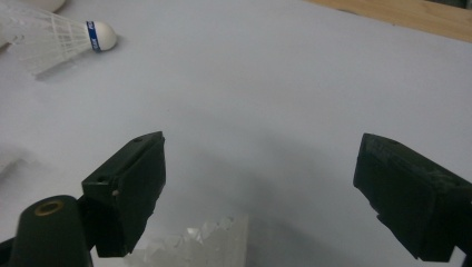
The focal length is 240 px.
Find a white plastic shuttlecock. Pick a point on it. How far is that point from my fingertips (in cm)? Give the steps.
Where the fingertips would meet: pixel (254, 147), depth ≈ 11.2 cm
White plastic shuttlecock: pixel (48, 37), depth ≈ 20.2 cm
Ahead = object depth − fingertip depth = 20.2 − 11.2 = 9.0 cm
Right of the fingertips ≈ -16.6 cm
Down from the fingertips ≈ -8.7 cm
Distance = √(ahead² + right² + down²) = √(9.0² + (-16.6)² + (-8.7)²) = 20.8 cm
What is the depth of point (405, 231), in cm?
6.9
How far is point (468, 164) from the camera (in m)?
0.180
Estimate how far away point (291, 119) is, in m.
0.201
